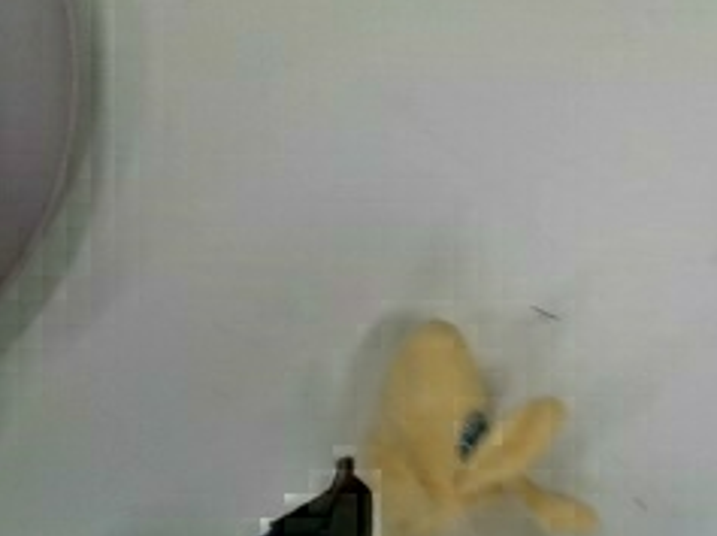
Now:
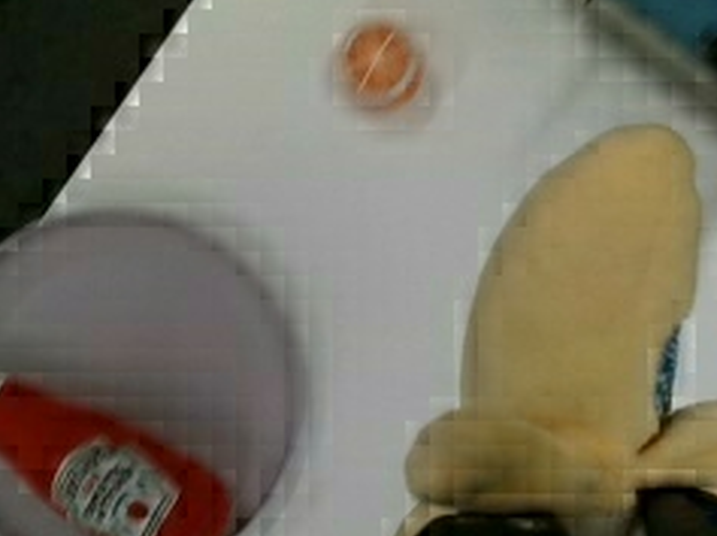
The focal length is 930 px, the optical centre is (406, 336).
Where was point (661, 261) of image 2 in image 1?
moved
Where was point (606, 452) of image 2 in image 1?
moved
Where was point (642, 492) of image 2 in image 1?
moved
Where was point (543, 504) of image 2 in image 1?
on the gripper
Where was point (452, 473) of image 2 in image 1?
moved
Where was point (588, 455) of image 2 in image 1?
moved
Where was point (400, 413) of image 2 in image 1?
out of view
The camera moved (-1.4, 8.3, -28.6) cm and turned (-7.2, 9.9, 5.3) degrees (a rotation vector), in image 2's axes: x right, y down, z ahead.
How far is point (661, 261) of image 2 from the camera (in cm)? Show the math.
In image 1: it moved, so can't triangulate
Estimated depth ≈ 16.9 cm
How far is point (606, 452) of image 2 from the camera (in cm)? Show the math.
In image 1: it moved, so can't triangulate
Estimated depth ≈ 16.0 cm
